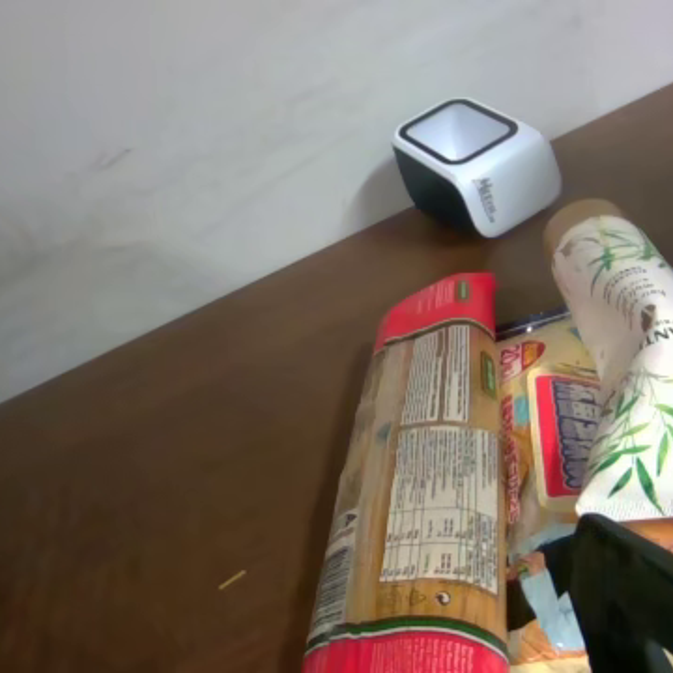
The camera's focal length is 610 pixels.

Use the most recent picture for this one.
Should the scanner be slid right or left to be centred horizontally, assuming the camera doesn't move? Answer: left
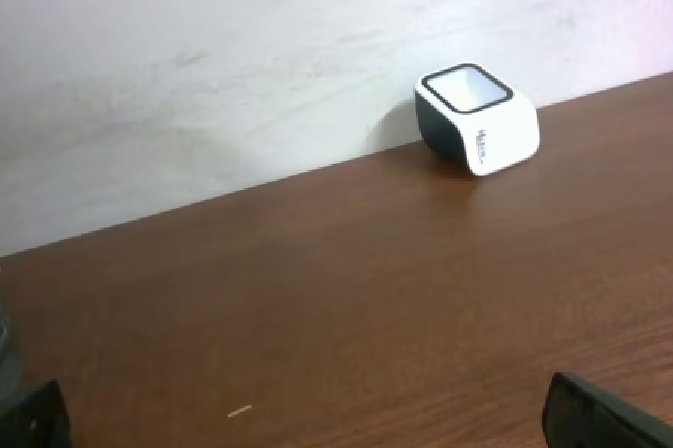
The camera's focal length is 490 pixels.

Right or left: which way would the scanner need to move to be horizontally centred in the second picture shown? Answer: left
